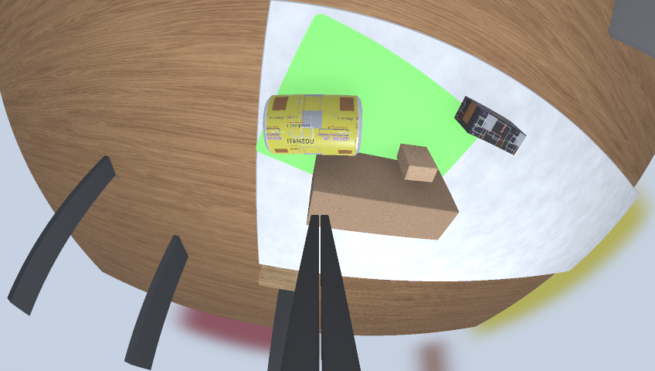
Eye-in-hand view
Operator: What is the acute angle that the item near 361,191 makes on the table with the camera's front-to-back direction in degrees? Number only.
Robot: 82
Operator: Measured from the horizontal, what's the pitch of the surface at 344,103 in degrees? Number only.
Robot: 67
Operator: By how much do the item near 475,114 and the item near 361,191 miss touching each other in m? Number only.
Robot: 0.091
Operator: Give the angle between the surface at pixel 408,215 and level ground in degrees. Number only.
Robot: 0
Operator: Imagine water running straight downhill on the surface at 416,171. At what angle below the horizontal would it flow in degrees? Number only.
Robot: 0
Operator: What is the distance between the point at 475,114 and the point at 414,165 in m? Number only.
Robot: 0.109
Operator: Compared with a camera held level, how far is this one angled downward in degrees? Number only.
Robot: 49
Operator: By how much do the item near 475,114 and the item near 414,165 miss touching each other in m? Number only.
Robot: 0.063
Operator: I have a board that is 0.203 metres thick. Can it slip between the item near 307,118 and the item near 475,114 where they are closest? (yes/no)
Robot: no
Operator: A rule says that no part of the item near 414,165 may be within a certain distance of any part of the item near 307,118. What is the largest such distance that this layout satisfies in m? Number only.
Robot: 0.070
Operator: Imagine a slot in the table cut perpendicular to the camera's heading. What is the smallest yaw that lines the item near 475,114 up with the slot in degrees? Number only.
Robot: 15
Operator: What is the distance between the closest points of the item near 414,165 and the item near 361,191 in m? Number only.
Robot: 0.005
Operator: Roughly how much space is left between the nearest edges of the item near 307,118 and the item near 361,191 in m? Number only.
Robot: 0.015
